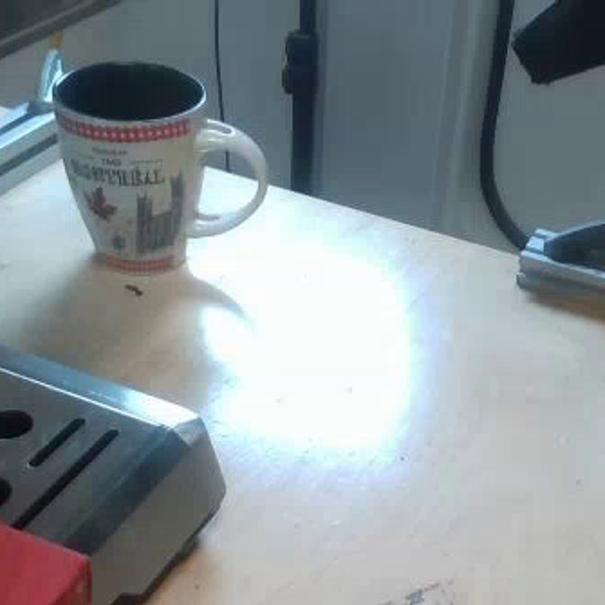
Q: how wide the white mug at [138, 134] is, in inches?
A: 4
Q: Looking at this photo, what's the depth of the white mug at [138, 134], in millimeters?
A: 578
